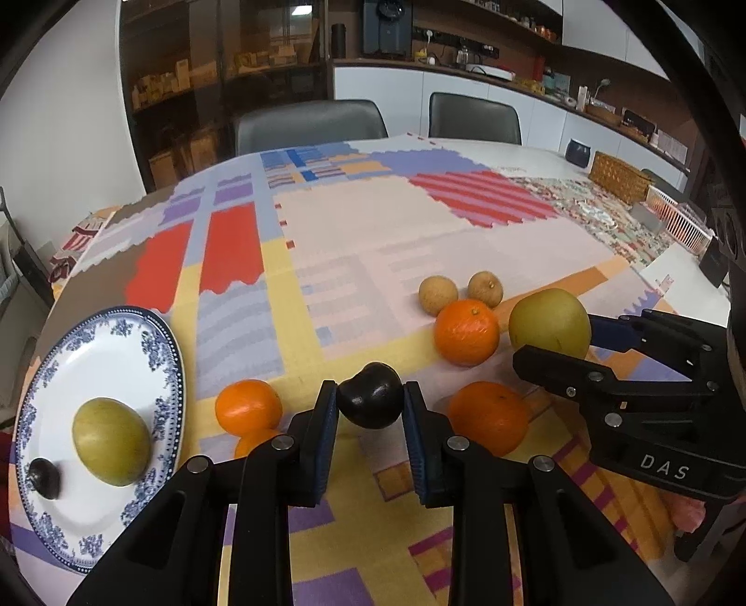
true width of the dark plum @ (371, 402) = 2.7 cm
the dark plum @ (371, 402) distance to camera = 10.9 cm
